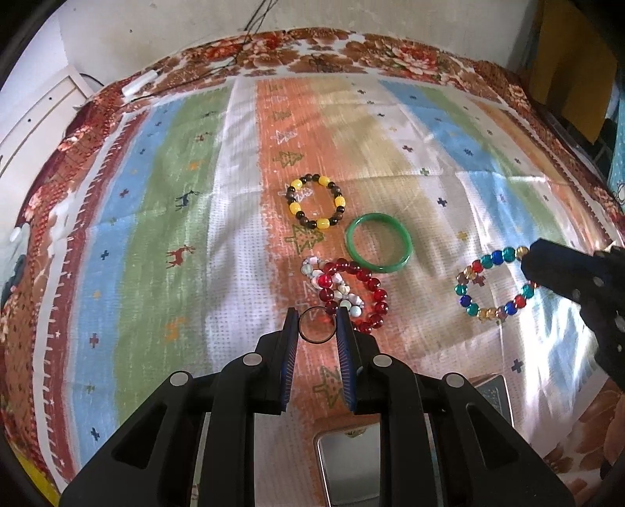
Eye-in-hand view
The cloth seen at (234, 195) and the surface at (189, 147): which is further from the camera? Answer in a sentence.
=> Looking at the cloth seen at (234, 195) and the surface at (189, 147), the one further back is the surface at (189, 147).
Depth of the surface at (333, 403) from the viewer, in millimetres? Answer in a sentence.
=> The z-distance from the camera to the surface at (333, 403) is 177 millimetres.
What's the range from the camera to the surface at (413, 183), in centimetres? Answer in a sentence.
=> The surface at (413, 183) has a depth from the camera of 30.2 centimetres.
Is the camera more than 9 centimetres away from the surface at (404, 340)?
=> yes
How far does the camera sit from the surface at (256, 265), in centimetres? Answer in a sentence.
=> The surface at (256, 265) lies at roughly 23.4 centimetres from the camera.
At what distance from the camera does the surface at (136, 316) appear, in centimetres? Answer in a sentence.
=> The surface at (136, 316) has a depth from the camera of 19.8 centimetres.
